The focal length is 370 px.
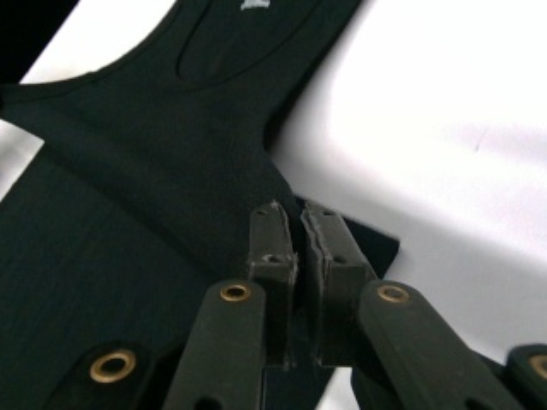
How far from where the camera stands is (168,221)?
0.701 ft

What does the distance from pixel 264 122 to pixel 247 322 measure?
160 mm

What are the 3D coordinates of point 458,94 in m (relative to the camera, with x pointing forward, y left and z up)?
(0.163, -0.079, 0.047)

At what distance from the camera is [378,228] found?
15.4 centimetres

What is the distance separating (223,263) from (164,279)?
0.042 m

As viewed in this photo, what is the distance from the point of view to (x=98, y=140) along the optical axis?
0.286m

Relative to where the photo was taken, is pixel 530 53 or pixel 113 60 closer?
pixel 530 53

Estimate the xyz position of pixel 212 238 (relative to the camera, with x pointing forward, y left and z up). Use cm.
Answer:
(19.0, 3.1, -1.7)

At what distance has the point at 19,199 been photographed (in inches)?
13.46

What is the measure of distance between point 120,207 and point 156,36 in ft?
0.577

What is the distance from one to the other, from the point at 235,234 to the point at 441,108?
0.109 meters

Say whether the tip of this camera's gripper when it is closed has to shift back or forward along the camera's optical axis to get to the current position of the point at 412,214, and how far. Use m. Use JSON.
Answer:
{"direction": "forward", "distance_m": 0.038}

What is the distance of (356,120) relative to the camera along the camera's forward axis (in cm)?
18.4

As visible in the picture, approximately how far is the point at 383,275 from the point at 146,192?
155 millimetres

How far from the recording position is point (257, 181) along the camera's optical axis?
18.9 centimetres

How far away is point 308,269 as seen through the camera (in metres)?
0.091

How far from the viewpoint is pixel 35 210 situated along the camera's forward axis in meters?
0.316

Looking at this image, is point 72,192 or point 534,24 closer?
point 534,24

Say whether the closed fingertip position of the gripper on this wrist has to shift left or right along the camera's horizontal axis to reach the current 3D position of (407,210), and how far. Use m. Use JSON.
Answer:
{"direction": "right", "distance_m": 0.051}

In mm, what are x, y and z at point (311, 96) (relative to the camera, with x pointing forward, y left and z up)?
(206, -21, 60)

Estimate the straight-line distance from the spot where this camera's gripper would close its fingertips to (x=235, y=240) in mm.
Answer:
71

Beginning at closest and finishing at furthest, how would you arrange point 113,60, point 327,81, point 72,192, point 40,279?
point 327,81 < point 40,279 < point 72,192 < point 113,60

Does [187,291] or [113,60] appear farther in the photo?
[113,60]

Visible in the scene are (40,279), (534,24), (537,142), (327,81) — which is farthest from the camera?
(40,279)

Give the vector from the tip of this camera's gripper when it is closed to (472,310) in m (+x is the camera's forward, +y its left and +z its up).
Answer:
(0.013, -0.063, -0.026)

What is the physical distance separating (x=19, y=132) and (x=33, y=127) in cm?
13.7

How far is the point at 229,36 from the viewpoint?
275 millimetres
